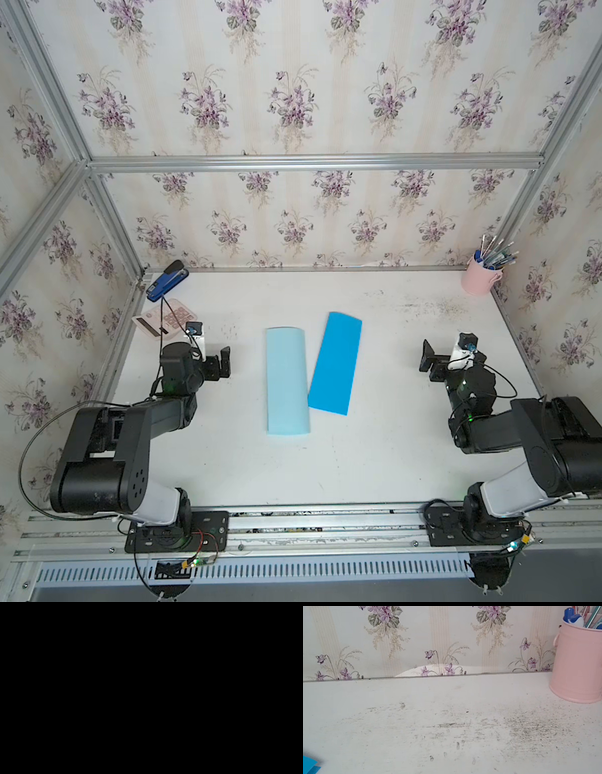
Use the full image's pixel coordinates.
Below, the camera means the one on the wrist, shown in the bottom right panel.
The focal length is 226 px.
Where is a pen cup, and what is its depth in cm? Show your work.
Location: (586, 661)
Edge pixels: (584, 702), (591, 628)
Span in pixels = √((591 - 584)² + (702 - 628)²) = 74 px
True span ≈ 11.7 cm
Distance = focal length × true span / span in pixels = 226 × 11.7 / 74 = 35.7 cm
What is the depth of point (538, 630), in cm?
51.5
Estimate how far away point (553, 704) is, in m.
0.389
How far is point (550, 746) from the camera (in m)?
0.309
